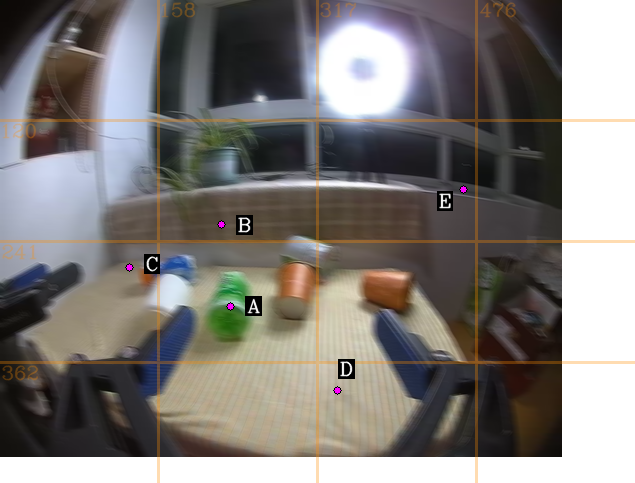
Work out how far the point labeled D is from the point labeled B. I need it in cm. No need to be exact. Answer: Roughly 44 centimetres
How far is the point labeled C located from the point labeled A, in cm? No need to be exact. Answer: Roughly 43 centimetres
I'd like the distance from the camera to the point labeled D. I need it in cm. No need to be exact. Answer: Roughly 21 centimetres
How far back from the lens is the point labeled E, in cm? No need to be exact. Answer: Roughly 97 centimetres
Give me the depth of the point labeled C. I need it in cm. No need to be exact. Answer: Roughly 50 centimetres
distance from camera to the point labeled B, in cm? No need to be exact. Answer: Roughly 53 centimetres
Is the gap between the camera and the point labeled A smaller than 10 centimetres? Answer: No
